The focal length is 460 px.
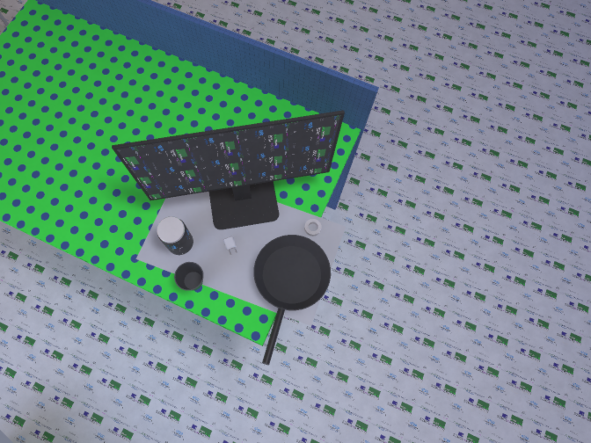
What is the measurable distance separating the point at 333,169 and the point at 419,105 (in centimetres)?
129.8

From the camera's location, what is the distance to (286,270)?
4.838 feet

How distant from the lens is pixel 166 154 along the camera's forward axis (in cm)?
113.1

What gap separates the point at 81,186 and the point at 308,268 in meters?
0.816

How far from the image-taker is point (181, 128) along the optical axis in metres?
1.625

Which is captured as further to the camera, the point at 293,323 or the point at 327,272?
the point at 293,323

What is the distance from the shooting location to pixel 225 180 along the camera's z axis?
1.344 metres

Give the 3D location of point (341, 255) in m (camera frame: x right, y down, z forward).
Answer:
(0.234, 0.173, 2.364)

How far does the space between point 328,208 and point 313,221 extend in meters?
0.937

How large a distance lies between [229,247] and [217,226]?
0.282ft

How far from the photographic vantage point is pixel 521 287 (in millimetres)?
2347

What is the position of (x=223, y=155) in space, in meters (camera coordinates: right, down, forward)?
(-0.187, -0.172, 1.193)

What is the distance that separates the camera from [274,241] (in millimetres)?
1467

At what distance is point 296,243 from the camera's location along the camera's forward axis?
1492 mm

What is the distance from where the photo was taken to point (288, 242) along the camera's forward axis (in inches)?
58.54

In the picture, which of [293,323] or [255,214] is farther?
[293,323]

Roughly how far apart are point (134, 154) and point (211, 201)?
45.4 cm

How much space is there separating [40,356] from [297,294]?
1465mm

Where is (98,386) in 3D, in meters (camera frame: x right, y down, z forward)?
(-0.921, 0.769, 2.119)

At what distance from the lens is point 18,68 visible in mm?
1680

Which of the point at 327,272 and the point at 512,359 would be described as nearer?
the point at 327,272
